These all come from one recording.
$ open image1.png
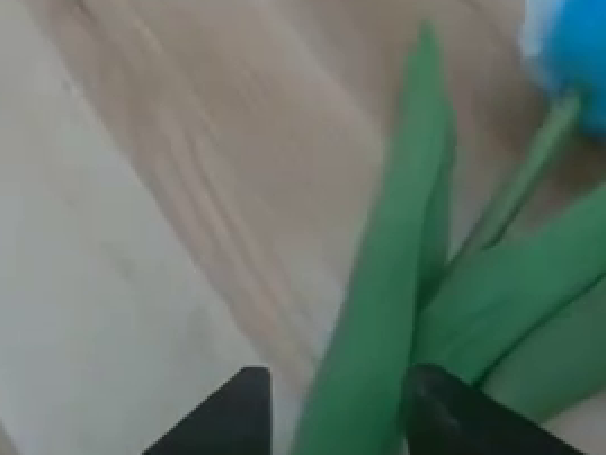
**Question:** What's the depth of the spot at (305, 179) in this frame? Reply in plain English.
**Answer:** Around 5.6 in.

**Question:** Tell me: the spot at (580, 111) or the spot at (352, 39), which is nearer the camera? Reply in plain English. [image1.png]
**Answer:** The closer one is the spot at (580, 111).

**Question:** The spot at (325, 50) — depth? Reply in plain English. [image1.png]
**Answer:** The camera is 6.0 in from the spot at (325, 50).

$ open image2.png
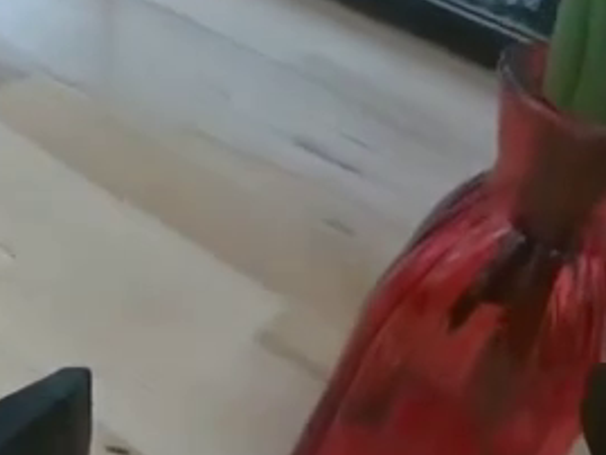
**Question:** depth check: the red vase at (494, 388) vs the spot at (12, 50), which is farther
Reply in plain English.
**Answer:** Farther: the spot at (12, 50)

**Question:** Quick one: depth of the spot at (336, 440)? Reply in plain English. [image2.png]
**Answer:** It's about 6.1 in away.

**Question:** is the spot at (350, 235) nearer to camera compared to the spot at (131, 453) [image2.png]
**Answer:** No

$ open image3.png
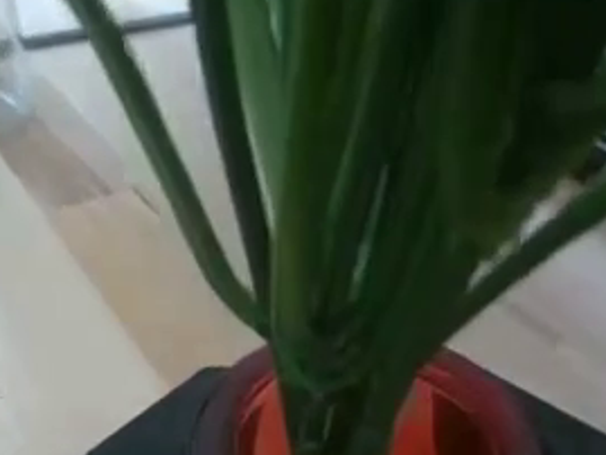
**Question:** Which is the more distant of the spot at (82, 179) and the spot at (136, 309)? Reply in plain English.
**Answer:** That's the spot at (82, 179).

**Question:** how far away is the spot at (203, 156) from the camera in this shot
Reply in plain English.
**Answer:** 12.8 in.

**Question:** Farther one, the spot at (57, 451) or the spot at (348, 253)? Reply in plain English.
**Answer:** The spot at (57, 451).

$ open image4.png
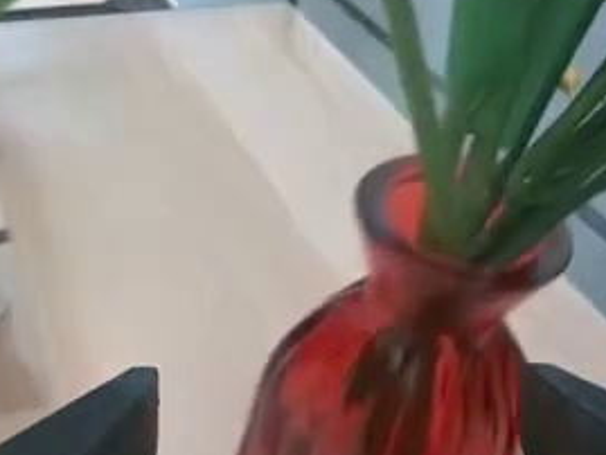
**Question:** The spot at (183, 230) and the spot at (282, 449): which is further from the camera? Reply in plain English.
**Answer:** The spot at (183, 230).

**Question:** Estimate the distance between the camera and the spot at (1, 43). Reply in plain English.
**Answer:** It's about 14.7 in away.

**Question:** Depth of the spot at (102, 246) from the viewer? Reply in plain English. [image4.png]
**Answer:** Roughly 10.5 in.

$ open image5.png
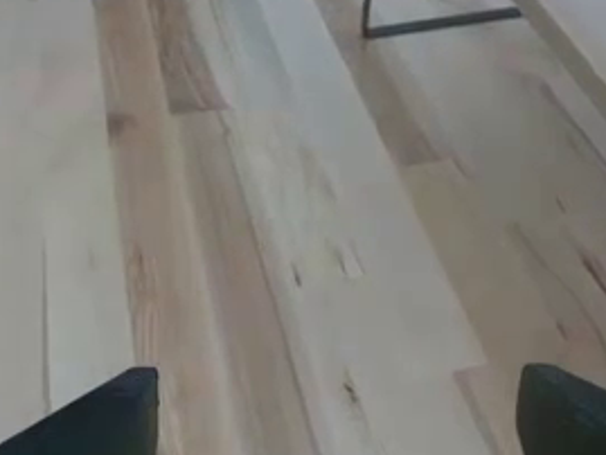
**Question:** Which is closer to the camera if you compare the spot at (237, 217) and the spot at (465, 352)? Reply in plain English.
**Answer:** The spot at (465, 352) is closest.

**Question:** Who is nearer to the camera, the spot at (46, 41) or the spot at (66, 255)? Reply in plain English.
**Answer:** The spot at (66, 255), it seems.

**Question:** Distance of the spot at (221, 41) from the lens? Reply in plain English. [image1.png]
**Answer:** About 6.0 in.

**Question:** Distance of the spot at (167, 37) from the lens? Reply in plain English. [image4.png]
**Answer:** Somewhere near 16.1 in.

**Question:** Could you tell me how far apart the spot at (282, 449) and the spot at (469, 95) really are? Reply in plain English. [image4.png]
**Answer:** Around 3.6 in, point to point.

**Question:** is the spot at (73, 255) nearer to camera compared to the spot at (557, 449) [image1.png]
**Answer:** No

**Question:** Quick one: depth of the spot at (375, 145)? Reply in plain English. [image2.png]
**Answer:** It's 12.2 in away.

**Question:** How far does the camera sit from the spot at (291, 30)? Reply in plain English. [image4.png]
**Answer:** The depth is 17.2 in.

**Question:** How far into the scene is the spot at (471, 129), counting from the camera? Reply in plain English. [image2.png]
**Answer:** 13.3 in.

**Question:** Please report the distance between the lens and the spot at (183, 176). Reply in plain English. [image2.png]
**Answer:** Around 10.3 in.

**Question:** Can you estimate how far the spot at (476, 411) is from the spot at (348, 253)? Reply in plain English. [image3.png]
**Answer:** Around 1.2 in, point to point.

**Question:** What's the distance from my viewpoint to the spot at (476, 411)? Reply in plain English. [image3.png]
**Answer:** It's roughly 3.4 in from the lens.

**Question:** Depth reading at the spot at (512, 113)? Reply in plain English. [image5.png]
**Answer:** Somewhere near 19.9 in.

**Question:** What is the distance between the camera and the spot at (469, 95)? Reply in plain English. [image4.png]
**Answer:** About 4.3 in from the camera.

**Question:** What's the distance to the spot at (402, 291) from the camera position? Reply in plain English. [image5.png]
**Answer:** Roughly 15.8 in.

